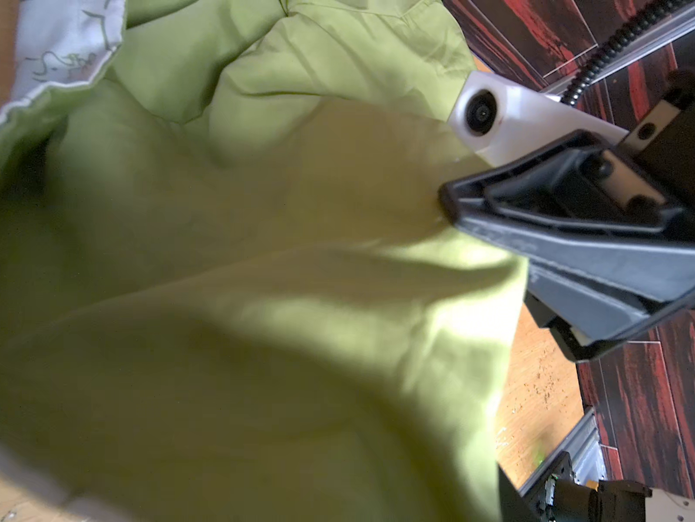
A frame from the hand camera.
Checking the surface at (x=379, y=53) against the surface at (x=680, y=65), the farther from the camera turns out to be the surface at (x=680, y=65).
distance from the surface at (x=518, y=218) to the surface at (x=255, y=125) is roughly 19.1 cm
Along the optical axis, the surface at (x=134, y=138) is offset behind the surface at (x=518, y=218) by 11.3 cm.
Of the surface at (x=255, y=125) and the surface at (x=561, y=140), the lower depth value goes to the surface at (x=561, y=140).
The estimated distance from the surface at (x=134, y=138) to the surface at (x=680, y=65) is 90.1 cm.
